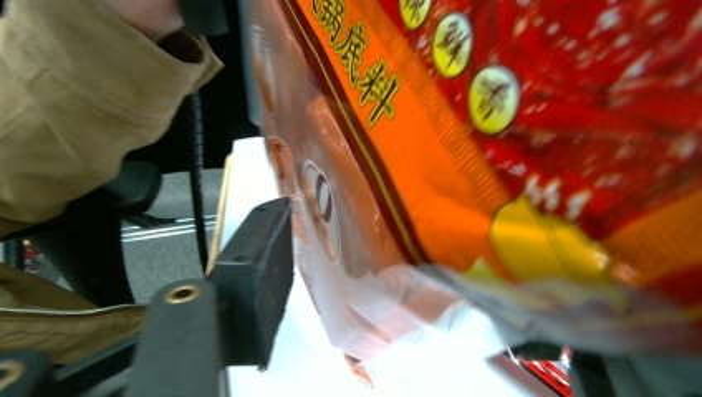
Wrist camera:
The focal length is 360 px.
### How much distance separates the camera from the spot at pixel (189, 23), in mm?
204 millimetres.

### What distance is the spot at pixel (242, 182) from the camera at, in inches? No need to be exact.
16 inches.

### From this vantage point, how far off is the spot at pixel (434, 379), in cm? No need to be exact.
23 centimetres.

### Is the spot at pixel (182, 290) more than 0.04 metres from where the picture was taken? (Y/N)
Y.

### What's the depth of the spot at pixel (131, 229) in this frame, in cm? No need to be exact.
132 centimetres.

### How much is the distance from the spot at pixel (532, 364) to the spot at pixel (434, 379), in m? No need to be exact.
0.06 metres.

